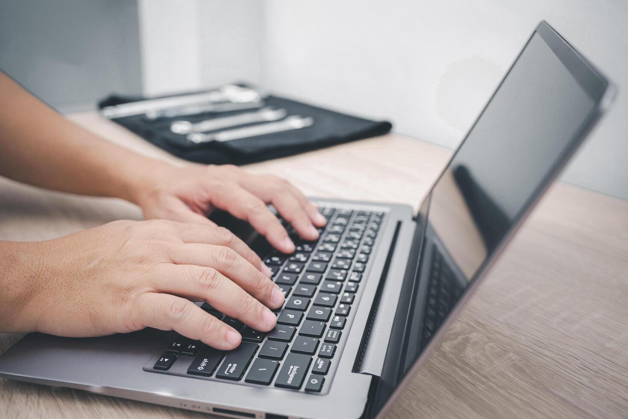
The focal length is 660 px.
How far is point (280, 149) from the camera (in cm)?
88.4
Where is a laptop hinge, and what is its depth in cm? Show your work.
Pixel: (384, 301)
Endpoints: (365, 373), (407, 222)
Size in the image = √((407 − 365)² + (373 − 222)²) = 157 px
True size ≈ 11.9 cm
Distance = focal length × true size ÷ size in the image = 660 × 11.9 ÷ 157 = 50.0 cm
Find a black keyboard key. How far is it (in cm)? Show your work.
Pixel: (236, 362)
Endpoints: (222, 377), (253, 343)
Size in the image = √((253 − 222)² + (377 − 343)²) = 46 px
True size ≈ 3.0 cm
Distance = focal length × true size ÷ size in the image = 660 × 3.0 ÷ 46 = 43.0 cm
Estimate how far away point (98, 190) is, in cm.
69.7
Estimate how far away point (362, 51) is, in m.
1.071
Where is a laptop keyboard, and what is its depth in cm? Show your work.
Pixel: (299, 317)
Endpoints: (206, 379), (383, 215)
Size in the image = √((383 − 206)² + (379 − 215)²) = 241 px
True size ≈ 17.5 cm
Distance = focal length × true size ÷ size in the image = 660 × 17.5 ÷ 241 = 47.9 cm
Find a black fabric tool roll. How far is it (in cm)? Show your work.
Pixel: (253, 146)
Endpoints: (113, 120), (389, 131)
Size in the image = √((389 − 113)² + (131 − 120)²) = 276 px
True size ≈ 38.6 cm
Distance = focal length × true size ÷ size in the image = 660 × 38.6 ÷ 276 = 92.3 cm
